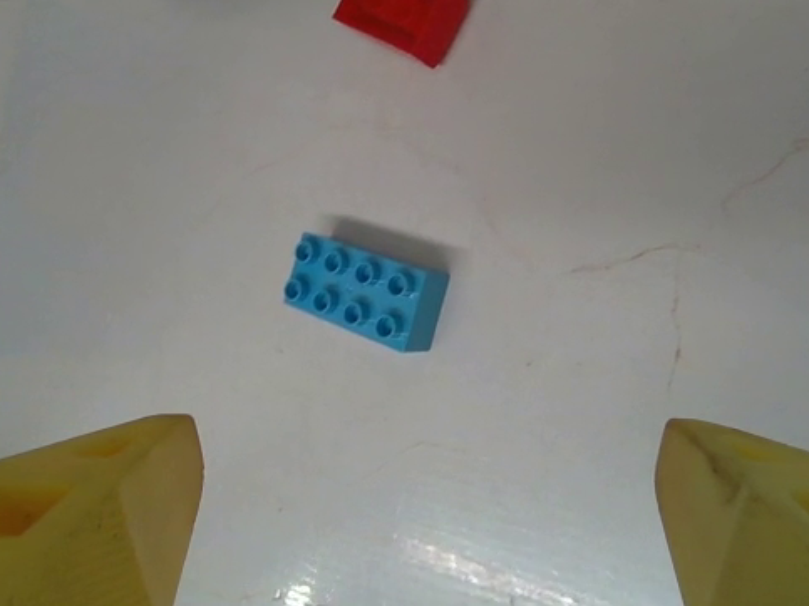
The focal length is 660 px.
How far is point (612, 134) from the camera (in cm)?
23.4
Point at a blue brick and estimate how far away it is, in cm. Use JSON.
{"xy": [367, 290], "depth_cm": 25.6}
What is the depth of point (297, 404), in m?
0.29
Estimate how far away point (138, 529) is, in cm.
7.6
